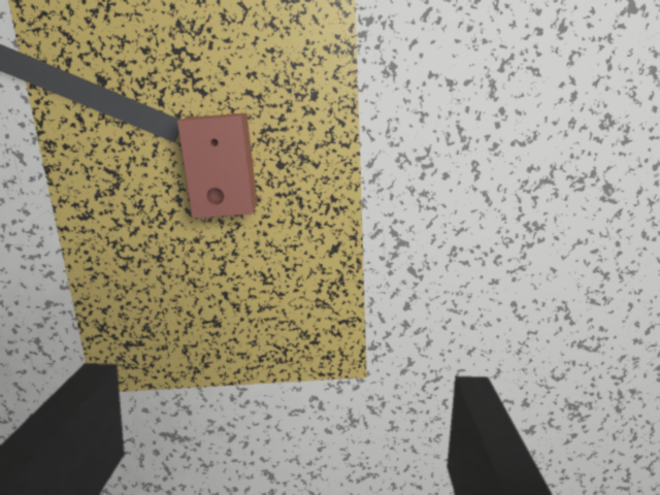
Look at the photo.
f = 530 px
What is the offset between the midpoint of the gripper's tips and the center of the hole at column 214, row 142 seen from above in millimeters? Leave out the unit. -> 76
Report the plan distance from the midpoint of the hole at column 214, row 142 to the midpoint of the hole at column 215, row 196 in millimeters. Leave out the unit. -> 44
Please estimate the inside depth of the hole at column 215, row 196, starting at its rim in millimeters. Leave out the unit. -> 16
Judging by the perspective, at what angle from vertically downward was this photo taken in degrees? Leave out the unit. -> 18
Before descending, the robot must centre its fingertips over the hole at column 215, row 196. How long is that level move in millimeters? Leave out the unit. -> 80
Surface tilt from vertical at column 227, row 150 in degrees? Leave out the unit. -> 90
